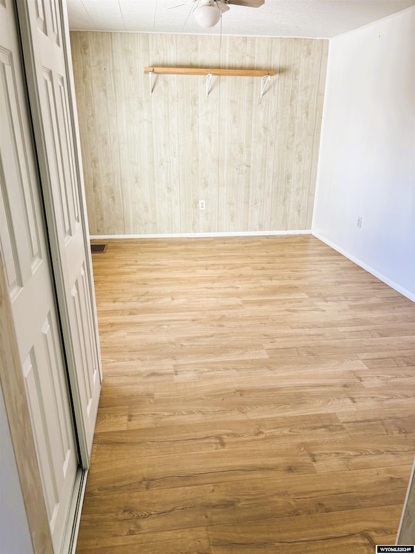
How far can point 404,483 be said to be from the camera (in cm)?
173

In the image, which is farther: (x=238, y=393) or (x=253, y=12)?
(x=253, y=12)

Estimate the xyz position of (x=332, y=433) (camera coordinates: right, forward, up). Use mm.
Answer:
(613, 2002, -767)

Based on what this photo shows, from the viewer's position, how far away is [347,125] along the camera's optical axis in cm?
451

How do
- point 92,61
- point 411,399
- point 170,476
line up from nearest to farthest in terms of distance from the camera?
point 170,476 < point 411,399 < point 92,61

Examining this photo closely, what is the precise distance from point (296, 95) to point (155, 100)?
1.70 metres

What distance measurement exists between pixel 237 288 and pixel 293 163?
231 centimetres

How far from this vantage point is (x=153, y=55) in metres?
4.61

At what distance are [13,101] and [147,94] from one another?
158 inches

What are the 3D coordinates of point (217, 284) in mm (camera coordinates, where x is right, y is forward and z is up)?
(94, 3828, -67)

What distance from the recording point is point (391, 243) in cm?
382

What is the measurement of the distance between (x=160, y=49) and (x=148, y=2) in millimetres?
1310

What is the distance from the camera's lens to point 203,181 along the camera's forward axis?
513cm

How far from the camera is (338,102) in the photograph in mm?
4691

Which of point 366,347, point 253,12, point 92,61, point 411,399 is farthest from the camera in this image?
point 92,61

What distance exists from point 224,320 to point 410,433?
1.49 m

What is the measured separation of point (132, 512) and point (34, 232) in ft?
3.70

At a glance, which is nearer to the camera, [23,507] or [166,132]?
[23,507]

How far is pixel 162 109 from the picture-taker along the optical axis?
480 centimetres

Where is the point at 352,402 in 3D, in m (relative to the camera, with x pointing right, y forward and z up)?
(0.79, 2.23, -0.68)

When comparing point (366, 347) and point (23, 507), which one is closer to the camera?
point (23, 507)

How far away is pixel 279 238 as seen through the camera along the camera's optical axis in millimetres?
5348

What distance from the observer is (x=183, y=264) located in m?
4.34
